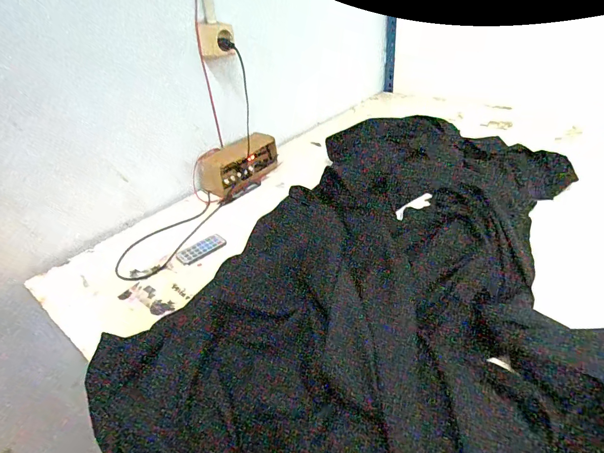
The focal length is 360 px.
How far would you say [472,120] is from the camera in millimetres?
1019

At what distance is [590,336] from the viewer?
1.347 ft

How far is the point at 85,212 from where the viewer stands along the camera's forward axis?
64.8 cm

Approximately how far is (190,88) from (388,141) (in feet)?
1.330

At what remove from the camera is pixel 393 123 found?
2.616 ft

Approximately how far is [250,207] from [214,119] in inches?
8.66

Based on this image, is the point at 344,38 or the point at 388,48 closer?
the point at 344,38

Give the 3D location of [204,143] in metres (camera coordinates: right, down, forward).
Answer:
(-0.213, -0.180, 0.790)

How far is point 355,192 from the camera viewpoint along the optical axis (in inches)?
23.93

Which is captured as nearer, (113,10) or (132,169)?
(113,10)

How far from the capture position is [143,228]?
0.697 m

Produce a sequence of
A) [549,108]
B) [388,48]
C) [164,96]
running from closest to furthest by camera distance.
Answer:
[164,96] → [549,108] → [388,48]

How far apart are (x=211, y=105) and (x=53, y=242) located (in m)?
0.397

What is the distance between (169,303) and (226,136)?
436 millimetres

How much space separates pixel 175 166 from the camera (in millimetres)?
764

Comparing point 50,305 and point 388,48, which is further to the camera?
point 388,48

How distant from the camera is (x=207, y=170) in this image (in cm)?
79.5

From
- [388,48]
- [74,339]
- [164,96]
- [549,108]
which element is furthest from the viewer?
[388,48]

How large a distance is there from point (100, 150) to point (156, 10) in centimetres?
24.6

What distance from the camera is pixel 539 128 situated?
0.919 meters

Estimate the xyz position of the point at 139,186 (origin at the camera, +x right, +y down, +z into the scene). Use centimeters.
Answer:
(-32.4, -8.0, 72.3)

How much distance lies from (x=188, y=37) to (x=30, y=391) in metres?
0.797

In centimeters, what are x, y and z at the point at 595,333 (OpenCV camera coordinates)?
(33.4, 12.1, 41.2)
